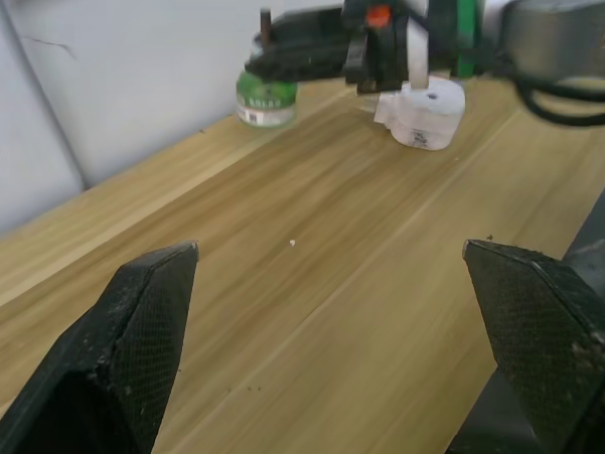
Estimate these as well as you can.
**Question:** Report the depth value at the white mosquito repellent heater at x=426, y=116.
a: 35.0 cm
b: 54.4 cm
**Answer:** a

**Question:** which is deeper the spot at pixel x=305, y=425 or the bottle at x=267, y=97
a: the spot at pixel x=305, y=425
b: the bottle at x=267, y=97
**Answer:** b

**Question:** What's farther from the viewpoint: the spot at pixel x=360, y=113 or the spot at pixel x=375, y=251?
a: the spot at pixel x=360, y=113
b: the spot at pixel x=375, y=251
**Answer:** a

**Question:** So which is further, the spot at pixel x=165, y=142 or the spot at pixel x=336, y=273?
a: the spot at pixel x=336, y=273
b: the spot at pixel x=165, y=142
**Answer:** b

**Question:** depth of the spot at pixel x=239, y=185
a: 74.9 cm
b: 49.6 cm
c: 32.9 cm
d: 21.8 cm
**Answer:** c

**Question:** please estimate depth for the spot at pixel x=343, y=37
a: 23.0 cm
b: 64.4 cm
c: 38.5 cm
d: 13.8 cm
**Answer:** a

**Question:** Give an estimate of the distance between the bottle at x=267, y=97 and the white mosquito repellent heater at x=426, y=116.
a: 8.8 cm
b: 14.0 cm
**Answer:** b

